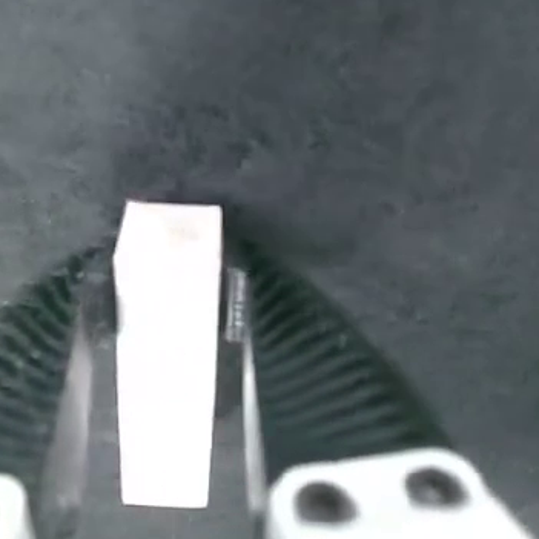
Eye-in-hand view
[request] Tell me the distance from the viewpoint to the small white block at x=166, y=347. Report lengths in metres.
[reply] 0.121 m, roughly.
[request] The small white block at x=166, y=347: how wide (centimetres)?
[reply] I'd estimate 1.8 cm.
